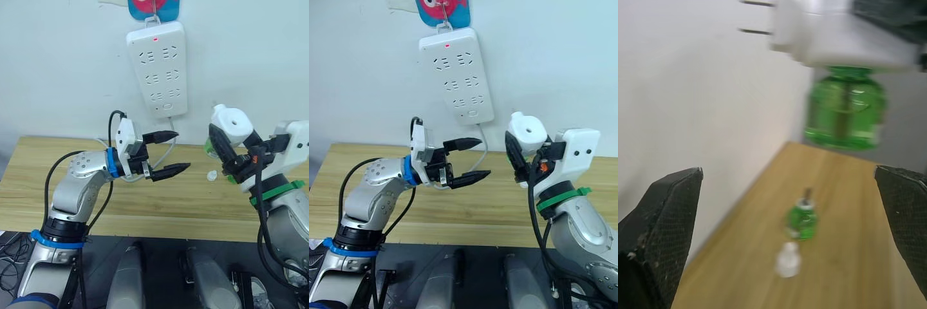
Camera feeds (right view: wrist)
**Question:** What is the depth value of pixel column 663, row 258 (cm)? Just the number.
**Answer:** 6.4

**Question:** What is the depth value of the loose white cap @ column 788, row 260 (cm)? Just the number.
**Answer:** 29.5

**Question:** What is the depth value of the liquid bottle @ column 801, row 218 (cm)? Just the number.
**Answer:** 33.5

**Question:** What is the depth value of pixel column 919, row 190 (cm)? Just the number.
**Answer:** 7.4

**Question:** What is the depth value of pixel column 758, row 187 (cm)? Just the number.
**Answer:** 44.1

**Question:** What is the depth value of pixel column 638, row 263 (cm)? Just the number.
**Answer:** 5.6

